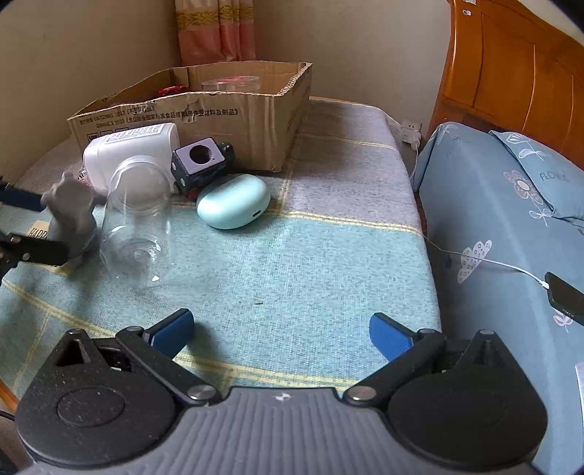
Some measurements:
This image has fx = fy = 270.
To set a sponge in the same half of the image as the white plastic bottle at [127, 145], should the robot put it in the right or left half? left
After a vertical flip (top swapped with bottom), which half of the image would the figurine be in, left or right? left
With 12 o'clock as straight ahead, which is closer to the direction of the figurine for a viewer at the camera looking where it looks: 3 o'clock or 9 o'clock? 9 o'clock
